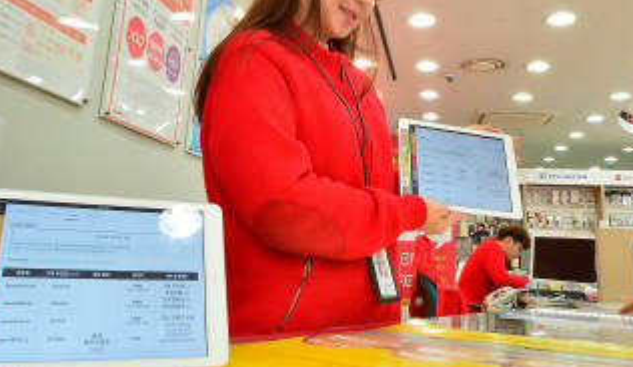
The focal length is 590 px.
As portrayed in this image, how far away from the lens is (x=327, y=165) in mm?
1027

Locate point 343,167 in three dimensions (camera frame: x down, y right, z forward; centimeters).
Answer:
(-3, 5, 104)

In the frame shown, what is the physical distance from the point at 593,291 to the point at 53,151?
8.61ft

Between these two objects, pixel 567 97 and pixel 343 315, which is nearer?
pixel 343 315

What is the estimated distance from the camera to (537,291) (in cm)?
245

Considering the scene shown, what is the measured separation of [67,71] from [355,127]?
1069 mm

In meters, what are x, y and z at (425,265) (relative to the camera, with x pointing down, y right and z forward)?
(0.26, 0.36, 1.94)

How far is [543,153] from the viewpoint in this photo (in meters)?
10.8

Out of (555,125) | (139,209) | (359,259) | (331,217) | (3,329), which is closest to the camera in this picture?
(3,329)

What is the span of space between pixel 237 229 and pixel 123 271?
0.30 m

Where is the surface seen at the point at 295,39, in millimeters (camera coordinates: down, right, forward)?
(-277, -37, 1120)

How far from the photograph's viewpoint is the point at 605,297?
280 cm

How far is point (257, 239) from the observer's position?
956 millimetres

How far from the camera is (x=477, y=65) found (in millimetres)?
5788

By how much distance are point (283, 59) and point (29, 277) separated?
1.73 ft

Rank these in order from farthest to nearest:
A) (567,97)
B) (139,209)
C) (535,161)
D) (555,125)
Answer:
(535,161)
(555,125)
(567,97)
(139,209)

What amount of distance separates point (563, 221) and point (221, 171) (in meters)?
8.83

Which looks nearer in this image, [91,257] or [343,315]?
[91,257]

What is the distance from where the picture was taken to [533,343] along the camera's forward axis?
2.92 feet

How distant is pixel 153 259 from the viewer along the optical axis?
71 centimetres

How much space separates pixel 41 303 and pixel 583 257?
3.21m

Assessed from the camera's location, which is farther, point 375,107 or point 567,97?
point 567,97

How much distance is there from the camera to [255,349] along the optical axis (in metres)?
0.79
